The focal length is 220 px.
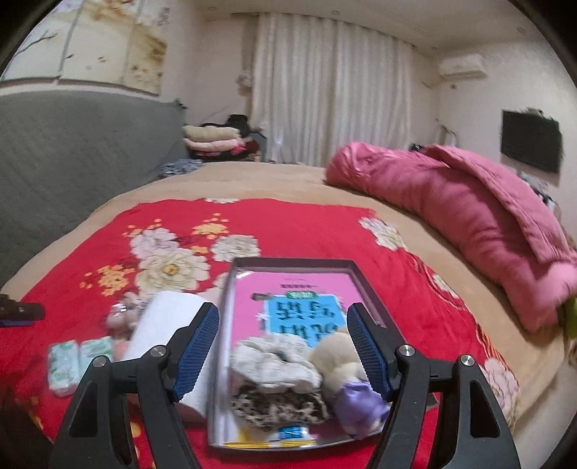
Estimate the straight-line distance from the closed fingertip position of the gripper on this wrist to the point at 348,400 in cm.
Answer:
10.2

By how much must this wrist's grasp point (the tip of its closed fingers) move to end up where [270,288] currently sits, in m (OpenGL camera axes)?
(-0.025, -0.033, -0.231)

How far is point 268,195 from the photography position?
86.5 centimetres

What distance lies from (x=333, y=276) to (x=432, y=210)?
56.4cm

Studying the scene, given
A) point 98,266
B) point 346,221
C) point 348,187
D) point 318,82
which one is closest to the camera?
point 98,266

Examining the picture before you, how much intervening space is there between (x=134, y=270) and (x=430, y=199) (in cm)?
92.5

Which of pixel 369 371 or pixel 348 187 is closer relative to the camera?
pixel 369 371

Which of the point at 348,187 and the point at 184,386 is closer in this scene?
the point at 184,386

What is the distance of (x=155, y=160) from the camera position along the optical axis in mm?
1204

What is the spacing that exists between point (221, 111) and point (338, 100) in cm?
151.3

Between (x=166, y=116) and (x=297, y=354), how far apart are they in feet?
5.892

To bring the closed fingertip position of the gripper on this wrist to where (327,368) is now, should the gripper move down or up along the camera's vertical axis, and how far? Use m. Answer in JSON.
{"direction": "down", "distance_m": 0.075}

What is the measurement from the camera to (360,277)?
37.6cm

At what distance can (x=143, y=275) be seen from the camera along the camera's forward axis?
1.202 feet

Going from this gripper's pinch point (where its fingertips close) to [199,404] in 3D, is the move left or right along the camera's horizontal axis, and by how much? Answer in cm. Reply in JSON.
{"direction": "left", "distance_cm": 7.4}

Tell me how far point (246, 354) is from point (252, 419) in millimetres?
63

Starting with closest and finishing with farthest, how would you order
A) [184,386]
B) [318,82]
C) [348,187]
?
[184,386], [348,187], [318,82]

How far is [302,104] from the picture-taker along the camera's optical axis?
2.402 metres

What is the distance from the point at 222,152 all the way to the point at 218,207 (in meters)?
1.365

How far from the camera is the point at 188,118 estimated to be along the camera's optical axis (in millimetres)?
2207

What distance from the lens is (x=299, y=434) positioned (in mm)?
146

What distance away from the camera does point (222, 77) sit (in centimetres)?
216.7

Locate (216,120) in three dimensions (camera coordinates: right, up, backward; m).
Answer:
(-0.876, 1.603, -2.408)

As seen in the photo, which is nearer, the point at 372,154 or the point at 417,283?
the point at 417,283

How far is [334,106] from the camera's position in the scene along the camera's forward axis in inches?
94.95

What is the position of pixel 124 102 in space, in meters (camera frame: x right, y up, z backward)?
(-0.907, 0.811, -0.804)

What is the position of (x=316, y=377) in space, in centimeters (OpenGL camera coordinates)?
(2.8, -11.5, -17.0)
